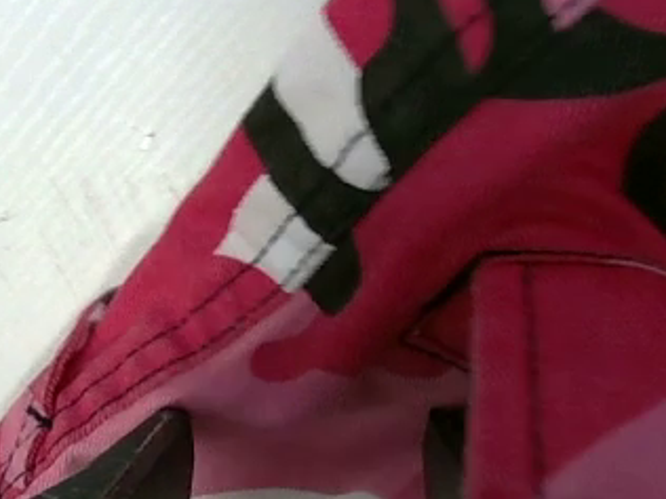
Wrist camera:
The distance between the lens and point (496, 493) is 9 centimetres.
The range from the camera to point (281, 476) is 15 centimetres.
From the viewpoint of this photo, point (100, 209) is 17 centimetres away.
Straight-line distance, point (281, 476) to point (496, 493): 7 centimetres.
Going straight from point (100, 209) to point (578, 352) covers 11 centimetres.
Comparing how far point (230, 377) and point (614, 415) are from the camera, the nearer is point (614, 415).
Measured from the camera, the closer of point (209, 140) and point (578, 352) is point (578, 352).
